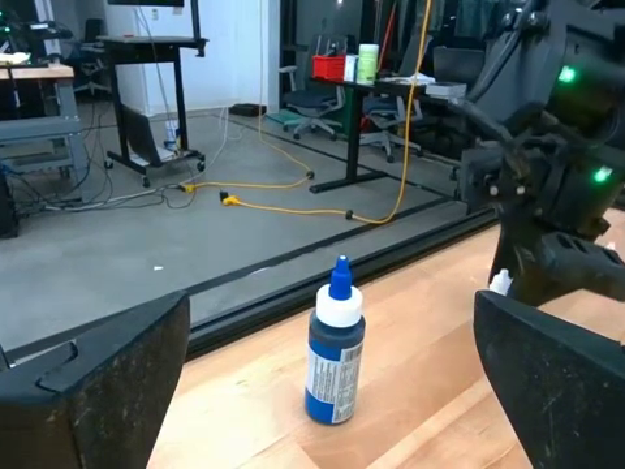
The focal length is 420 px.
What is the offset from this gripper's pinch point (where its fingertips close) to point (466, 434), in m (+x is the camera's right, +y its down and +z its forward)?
(0.096, 0.112, 0.170)

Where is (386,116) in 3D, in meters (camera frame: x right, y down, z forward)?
(0.620, -1.001, 3.615)

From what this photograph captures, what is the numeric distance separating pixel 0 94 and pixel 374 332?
109.32 inches

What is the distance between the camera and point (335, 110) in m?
3.626

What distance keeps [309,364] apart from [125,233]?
2227 millimetres

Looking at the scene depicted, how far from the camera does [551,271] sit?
270 millimetres

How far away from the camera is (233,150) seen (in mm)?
3702

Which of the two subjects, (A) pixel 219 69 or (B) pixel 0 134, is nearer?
(B) pixel 0 134

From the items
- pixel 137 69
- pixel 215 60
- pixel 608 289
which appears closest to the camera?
pixel 608 289

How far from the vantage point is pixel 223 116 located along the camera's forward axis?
4666mm

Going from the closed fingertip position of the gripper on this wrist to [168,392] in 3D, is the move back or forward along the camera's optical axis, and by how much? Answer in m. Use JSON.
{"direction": "back", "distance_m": 0.019}

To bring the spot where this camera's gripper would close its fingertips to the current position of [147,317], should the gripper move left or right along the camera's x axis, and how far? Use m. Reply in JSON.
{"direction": "left", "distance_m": 0.039}

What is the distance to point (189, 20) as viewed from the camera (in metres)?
3.263

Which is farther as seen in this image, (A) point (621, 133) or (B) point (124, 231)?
(B) point (124, 231)

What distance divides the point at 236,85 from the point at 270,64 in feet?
1.463

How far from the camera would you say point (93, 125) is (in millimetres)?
3490

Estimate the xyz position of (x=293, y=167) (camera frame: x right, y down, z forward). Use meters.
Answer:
(-0.155, -0.537, 3.389)

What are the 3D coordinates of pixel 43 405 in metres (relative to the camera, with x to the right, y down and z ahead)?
(-0.035, 0.022, 0.053)

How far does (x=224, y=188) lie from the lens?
115.14 inches

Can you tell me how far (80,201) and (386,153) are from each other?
95.05 inches

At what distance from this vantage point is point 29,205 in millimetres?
2455

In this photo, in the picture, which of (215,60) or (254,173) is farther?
(215,60)

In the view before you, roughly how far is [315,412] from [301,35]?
4959 mm

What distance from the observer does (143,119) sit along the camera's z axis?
8.782ft

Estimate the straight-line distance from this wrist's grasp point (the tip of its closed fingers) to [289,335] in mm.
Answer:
259

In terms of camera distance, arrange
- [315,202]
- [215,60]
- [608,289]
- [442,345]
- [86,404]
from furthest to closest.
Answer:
[215,60], [315,202], [442,345], [608,289], [86,404]

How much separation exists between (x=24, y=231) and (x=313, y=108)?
91.74 inches
